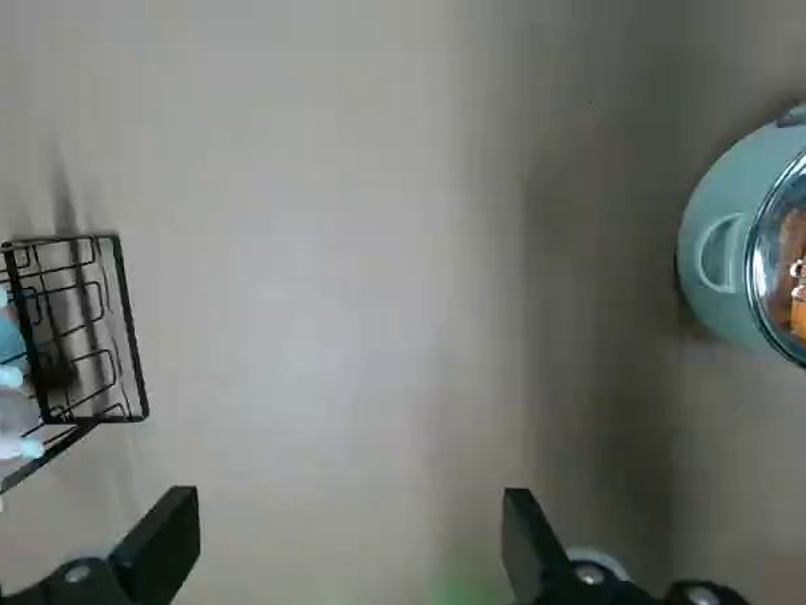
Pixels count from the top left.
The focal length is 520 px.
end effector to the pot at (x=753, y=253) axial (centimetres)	29.9
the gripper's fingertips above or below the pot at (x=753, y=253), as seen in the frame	below
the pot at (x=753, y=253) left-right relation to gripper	right
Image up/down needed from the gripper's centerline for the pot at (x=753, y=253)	up
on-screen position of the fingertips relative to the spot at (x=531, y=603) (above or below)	above
